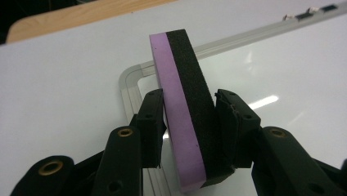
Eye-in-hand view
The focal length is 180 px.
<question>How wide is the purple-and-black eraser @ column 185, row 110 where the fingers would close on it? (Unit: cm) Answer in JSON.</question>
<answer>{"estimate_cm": 2.5}</answer>
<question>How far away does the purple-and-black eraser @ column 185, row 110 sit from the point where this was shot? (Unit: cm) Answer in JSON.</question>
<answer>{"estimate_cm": 8.7}</answer>
